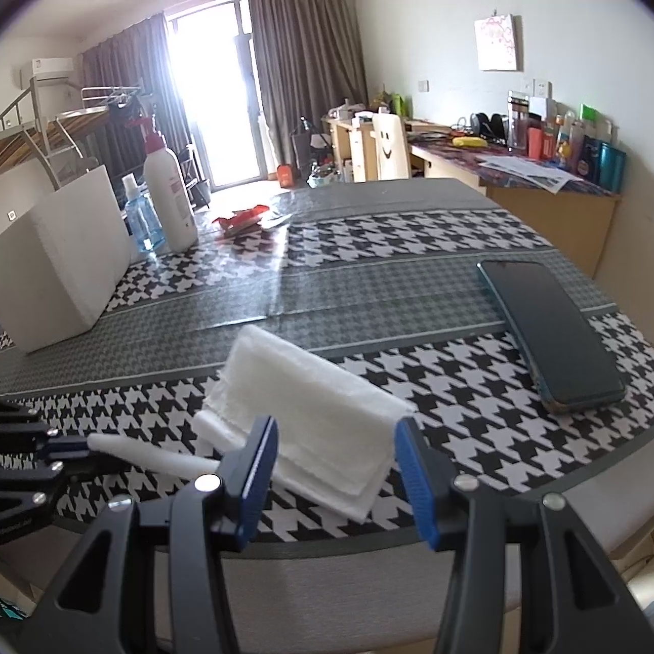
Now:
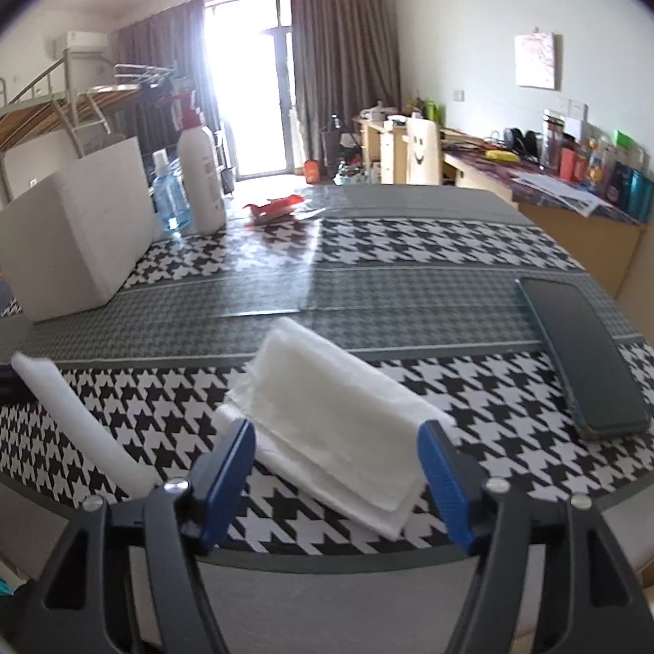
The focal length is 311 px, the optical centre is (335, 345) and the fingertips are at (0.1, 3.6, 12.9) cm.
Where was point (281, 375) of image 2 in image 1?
[249, 379]
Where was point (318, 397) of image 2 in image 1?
[283, 395]
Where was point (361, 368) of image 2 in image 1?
[321, 365]
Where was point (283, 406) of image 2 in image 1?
[253, 407]
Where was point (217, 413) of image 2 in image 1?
[196, 419]
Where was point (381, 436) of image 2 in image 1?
[343, 427]
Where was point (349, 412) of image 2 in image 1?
[312, 407]
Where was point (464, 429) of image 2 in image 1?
[427, 414]
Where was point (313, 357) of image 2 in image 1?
[276, 359]
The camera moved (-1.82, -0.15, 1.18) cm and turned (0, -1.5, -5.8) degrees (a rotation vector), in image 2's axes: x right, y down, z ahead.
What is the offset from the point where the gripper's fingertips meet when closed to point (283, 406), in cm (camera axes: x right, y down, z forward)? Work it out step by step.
Match in image 1: (253, 407)
Lens distortion: too large to triangulate
Estimated depth: about 15.8 cm
Right of the camera = (x - centre x) * depth / focal length = (283 - 335) * 15.8 / 311 = -2.6 cm
Down from the camera = (y - centre y) * depth / focal length = (406 - 345) * 15.8 / 311 = 3.1 cm
Offset = (right, down, depth) - fingertips = (-2.6, 3.1, 15.8) - (0.1, 3.6, 12.9) = (-2.7, -0.5, 2.9) cm
Between the fingers? no
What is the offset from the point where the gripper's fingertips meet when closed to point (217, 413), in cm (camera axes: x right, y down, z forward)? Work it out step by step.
Match in image 1: (196, 419)
Lens distortion: too large to triangulate
Estimated depth: about 16.0 cm
Right of the camera: about -6.5 cm
Down from the camera: about 3.7 cm
Offset = (right, down, depth) - fingertips = (-6.5, 3.7, 16.0) - (0.1, 3.6, 12.9) = (-6.6, 0.1, 3.1) cm
Between the fingers? no
